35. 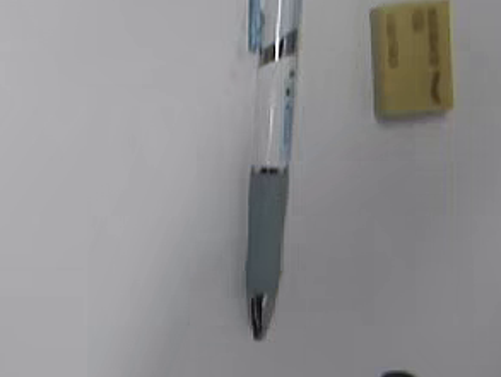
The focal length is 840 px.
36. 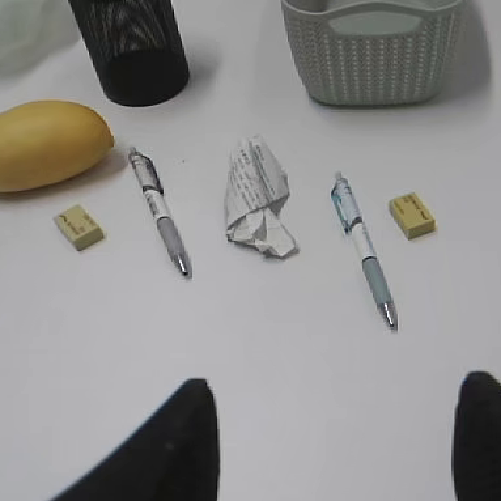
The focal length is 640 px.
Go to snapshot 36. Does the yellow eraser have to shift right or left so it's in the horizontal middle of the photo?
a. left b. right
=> a
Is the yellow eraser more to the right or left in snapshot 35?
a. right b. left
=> a
